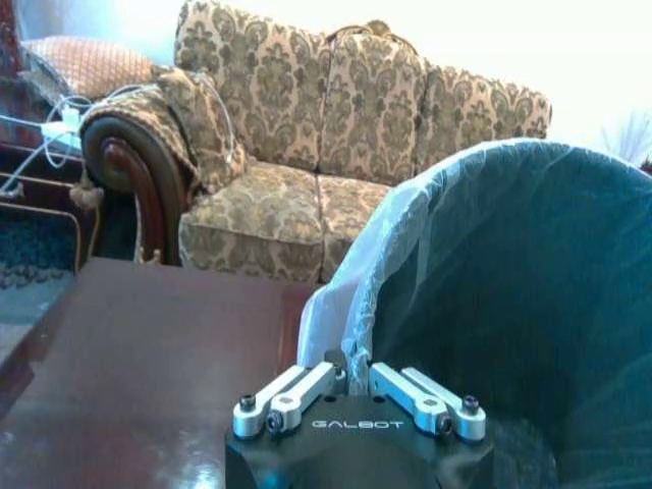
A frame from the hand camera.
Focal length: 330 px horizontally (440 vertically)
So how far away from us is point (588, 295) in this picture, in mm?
285
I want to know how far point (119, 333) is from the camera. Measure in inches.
24.5
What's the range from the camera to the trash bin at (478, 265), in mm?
289
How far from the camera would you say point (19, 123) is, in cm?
128.7
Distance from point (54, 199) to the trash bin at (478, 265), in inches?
59.8
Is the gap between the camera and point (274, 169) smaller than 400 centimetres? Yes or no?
yes
